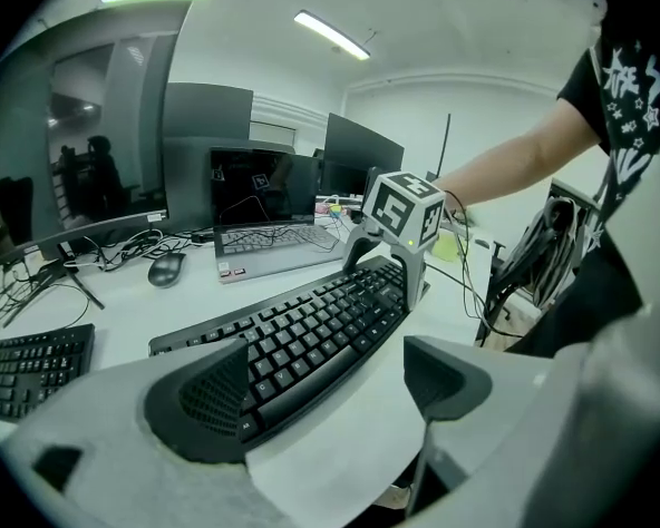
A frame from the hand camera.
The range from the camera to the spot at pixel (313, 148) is 331.9 cm.
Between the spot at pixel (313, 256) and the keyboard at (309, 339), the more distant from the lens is the spot at pixel (313, 256).
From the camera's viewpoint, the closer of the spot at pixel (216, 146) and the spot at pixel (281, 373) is the spot at pixel (281, 373).
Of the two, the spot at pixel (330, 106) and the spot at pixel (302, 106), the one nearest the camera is the spot at pixel (302, 106).
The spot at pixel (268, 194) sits 43.7 cm from the camera.
